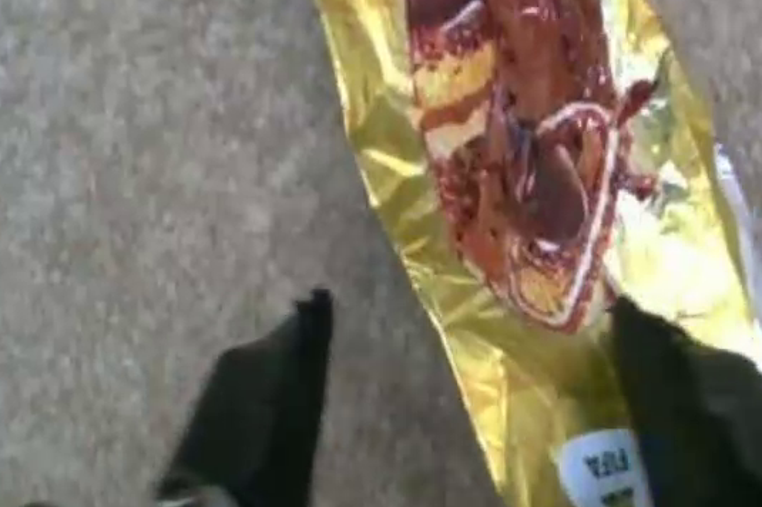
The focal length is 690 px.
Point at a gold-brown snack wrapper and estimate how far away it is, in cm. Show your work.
Location: (549, 175)
Endpoints: (433, 322), (745, 221)
Size in the image = sqrt((745 - 433)^2 + (322 - 221)^2) = 328 px
True size ≈ 6.2 cm
Distance from the camera = focal length * true size / size in the image = 690 * 6.2 / 328 = 13.0 cm
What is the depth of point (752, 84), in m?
0.149
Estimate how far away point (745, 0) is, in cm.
15.5
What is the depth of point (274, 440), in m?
0.088
